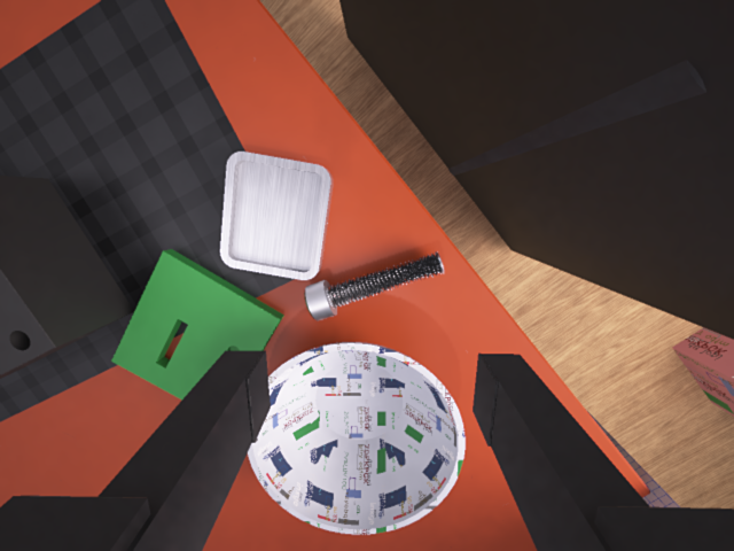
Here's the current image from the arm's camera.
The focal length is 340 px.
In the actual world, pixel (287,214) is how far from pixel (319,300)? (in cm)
7.6

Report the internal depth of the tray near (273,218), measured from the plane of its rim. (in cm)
0.8

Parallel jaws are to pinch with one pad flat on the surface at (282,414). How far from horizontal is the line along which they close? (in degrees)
35

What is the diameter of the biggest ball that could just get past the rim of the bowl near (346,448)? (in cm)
16.0

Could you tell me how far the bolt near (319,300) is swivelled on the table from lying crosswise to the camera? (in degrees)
19

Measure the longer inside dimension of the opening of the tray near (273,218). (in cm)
8.0

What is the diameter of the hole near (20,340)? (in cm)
1.5

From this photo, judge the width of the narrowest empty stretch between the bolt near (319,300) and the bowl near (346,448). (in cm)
2.4

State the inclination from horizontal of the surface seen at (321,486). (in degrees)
57

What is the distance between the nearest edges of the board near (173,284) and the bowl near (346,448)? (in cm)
3.6

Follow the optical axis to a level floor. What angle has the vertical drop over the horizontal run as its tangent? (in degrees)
77

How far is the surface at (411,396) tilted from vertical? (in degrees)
41

